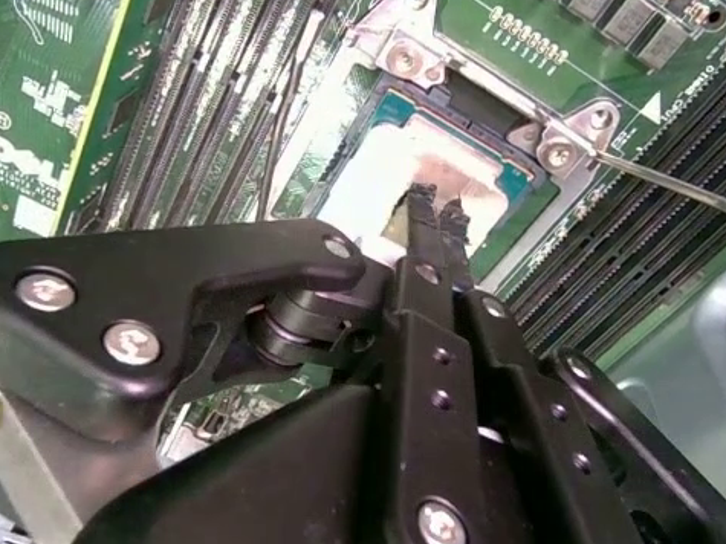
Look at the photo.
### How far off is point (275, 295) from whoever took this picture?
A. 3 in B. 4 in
B

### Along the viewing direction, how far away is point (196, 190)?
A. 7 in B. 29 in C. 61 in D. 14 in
A

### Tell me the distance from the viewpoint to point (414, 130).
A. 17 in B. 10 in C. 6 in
C

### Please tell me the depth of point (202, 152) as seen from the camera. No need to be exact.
7 in.

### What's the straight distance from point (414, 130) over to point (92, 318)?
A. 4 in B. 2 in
A

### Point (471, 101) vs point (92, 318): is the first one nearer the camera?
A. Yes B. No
B

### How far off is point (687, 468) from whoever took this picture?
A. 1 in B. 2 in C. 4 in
C

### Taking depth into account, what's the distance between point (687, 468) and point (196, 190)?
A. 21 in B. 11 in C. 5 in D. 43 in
C

